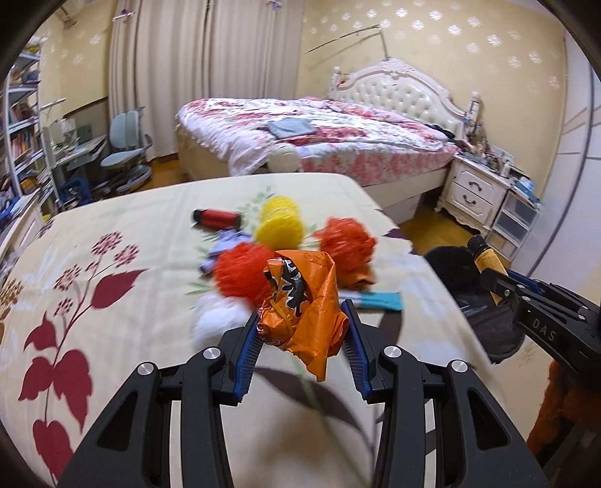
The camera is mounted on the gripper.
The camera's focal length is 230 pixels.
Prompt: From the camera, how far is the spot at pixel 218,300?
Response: Around 17.0 cm.

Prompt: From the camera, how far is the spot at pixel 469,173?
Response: Around 138.2 cm.

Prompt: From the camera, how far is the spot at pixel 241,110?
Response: Around 128.9 cm.

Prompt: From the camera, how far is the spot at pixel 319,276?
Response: Around 10.5 cm.

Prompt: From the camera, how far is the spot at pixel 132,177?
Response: Around 177.8 cm.

